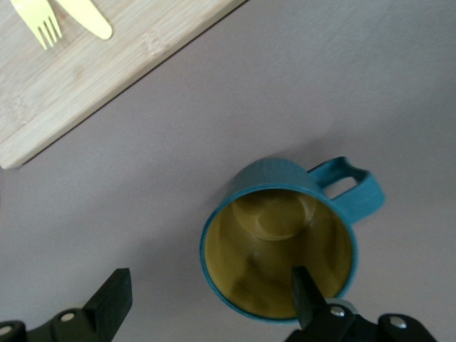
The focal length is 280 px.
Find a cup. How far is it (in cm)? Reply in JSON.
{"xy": [276, 222], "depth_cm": 22.3}
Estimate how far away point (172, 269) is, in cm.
26.3
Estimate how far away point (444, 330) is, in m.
0.242
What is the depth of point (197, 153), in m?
0.232
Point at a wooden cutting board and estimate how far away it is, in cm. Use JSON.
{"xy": [51, 88], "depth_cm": 22.1}
